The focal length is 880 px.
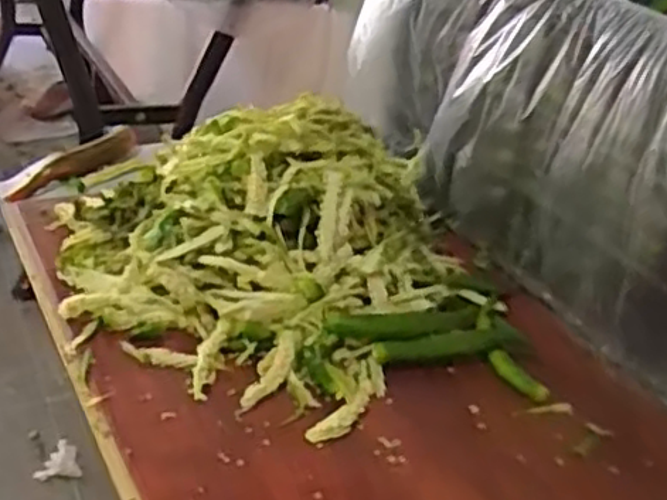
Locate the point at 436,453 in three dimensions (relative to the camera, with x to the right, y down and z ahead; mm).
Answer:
(68, 136, 587)

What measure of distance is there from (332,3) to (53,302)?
123.0 centimetres

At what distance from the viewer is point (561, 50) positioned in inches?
26.82

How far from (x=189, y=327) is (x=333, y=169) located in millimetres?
178

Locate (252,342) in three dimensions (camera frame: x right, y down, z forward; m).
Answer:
(-0.060, 0.068, 0.643)

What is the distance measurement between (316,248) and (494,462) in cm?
21.8

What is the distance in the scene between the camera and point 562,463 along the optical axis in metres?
0.59

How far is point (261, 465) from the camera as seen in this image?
21.75 inches

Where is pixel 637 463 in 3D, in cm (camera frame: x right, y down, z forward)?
(20.3, 14.3, 59.5)

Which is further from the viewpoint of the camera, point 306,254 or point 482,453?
point 306,254

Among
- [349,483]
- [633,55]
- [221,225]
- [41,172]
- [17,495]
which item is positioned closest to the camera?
[349,483]

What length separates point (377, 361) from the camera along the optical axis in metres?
0.65

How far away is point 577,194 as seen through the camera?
26.78 inches

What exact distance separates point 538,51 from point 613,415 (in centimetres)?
28.3

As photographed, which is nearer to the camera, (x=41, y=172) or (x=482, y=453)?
(x=482, y=453)

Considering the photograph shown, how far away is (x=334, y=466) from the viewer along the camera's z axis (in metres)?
0.56

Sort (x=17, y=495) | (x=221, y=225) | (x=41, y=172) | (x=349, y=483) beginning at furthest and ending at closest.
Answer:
1. (x=17, y=495)
2. (x=41, y=172)
3. (x=221, y=225)
4. (x=349, y=483)

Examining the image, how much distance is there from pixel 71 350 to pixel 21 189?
0.913ft

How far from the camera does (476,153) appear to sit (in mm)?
772

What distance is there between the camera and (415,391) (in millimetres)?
638

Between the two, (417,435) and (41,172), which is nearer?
(417,435)

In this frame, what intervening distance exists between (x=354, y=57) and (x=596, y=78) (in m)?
0.29

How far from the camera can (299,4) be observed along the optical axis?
5.632ft
